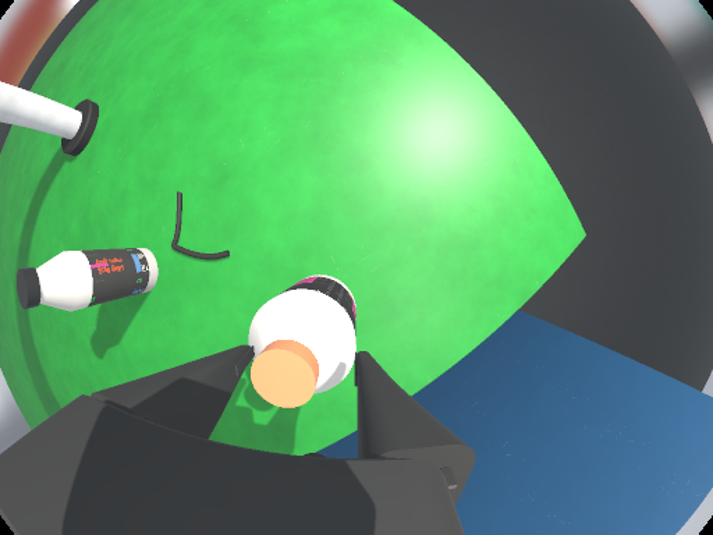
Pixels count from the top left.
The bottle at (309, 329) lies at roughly 0.130 metres from the camera.
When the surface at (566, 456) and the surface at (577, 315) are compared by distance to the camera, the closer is the surface at (566, 456).
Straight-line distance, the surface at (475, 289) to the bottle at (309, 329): 0.176 metres.
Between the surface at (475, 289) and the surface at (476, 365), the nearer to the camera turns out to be the surface at (475, 289).
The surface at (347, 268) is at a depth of 0.239 metres.
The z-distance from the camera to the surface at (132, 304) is 0.243 metres.
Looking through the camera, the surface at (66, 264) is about 0.122 metres away.
